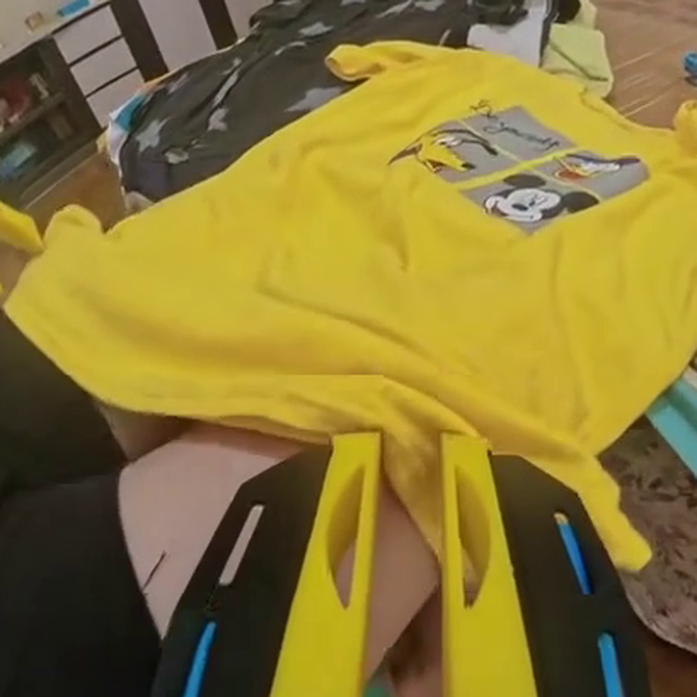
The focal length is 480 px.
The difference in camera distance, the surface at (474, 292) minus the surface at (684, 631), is -2.3 inches.
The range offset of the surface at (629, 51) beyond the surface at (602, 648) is 25.4 inches.
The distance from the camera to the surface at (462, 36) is 24.2 inches.
